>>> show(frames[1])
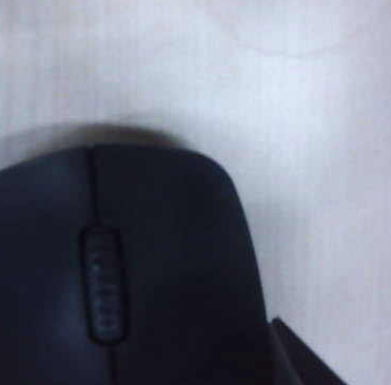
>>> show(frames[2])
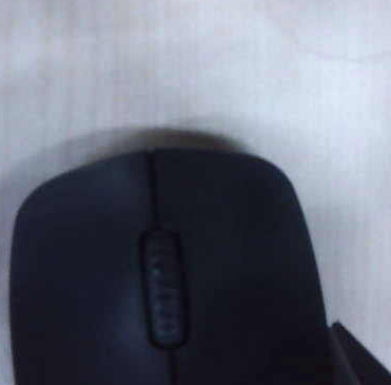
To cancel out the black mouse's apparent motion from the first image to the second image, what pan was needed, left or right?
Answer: right
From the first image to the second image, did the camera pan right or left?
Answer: left
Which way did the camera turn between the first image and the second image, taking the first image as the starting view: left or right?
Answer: left
